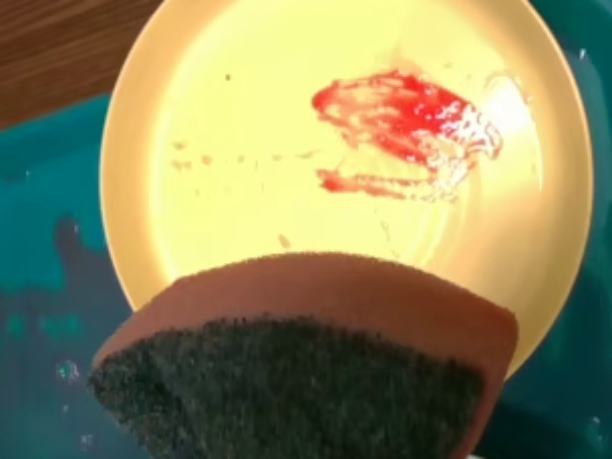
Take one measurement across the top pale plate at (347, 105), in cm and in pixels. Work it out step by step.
Physical span ≈ 17.9 cm
Edges: (113, 99), (590, 178)
Apparent span = √((590 − 113)² + (178 − 99)²) = 483 px
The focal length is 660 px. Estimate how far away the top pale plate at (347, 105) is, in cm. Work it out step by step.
Distance = focal length × physical span / apparent span = 660 × 17.9 / 483 = 24.5 cm
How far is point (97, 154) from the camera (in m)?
0.302
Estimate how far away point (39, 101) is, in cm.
31.5
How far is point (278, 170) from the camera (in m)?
0.259
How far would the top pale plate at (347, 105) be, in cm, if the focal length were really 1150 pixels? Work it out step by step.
Distance = focal length × physical span / apparent span = 1150 × 17.9 / 483 = 42.6 cm
